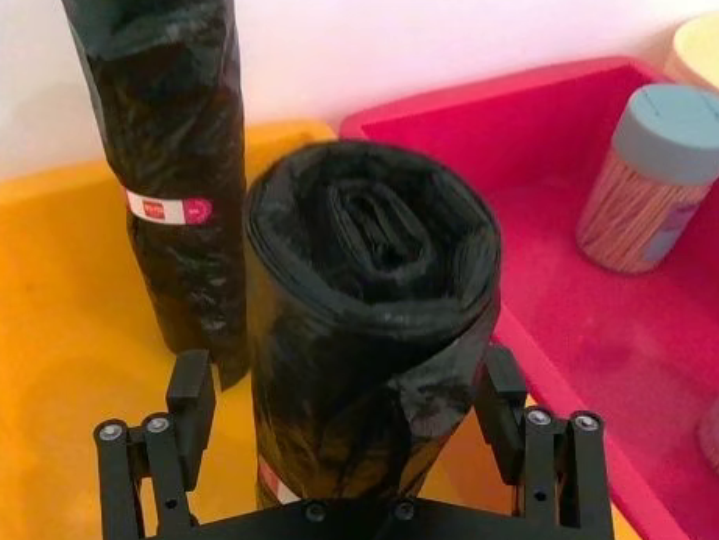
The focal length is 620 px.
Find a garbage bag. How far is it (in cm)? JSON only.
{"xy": [365, 312], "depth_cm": 9.4}
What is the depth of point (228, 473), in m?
0.249
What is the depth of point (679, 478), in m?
0.255
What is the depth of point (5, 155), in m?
0.266
